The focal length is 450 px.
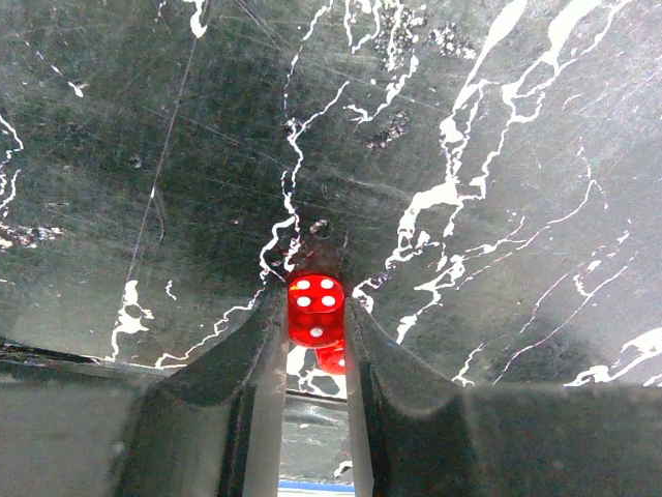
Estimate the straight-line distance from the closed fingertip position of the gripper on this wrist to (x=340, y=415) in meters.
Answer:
0.094

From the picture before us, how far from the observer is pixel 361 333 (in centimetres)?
10.6

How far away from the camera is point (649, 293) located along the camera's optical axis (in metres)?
0.179

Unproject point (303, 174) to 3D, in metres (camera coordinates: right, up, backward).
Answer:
(-0.008, 0.020, -0.124)

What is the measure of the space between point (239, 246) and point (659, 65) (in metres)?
0.124

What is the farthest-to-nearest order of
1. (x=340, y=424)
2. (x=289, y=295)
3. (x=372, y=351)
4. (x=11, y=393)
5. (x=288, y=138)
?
(x=340, y=424) → (x=289, y=295) → (x=288, y=138) → (x=372, y=351) → (x=11, y=393)

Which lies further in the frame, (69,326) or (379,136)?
(69,326)

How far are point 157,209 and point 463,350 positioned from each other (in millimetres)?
134

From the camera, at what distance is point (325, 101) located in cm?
11.1

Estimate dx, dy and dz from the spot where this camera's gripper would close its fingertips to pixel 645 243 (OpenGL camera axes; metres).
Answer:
(0.118, 0.021, -0.011)

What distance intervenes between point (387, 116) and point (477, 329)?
10.3 centimetres

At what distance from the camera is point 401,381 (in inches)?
3.08

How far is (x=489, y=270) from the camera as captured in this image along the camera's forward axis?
0.521 ft

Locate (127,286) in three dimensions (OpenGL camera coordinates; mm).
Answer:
(-65, -12, -142)

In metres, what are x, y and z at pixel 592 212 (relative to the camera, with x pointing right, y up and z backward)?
(0.085, 0.012, -0.147)

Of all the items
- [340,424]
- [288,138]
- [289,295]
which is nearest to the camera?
[288,138]

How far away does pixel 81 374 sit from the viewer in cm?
16.6

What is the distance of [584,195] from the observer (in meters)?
0.141

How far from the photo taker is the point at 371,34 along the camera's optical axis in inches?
4.02

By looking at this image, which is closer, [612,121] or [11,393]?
[11,393]

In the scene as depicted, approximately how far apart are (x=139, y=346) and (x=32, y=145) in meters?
0.082

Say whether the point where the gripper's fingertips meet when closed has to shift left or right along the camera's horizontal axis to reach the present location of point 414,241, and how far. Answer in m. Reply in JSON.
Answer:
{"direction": "right", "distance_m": 0.032}

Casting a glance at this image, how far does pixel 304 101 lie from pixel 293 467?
21.0 cm

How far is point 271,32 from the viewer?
0.099 meters

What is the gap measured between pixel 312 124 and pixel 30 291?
10.4cm

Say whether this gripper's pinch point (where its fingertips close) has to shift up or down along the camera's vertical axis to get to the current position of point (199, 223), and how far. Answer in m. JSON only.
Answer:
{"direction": "up", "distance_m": 0.026}

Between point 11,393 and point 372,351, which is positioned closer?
point 11,393
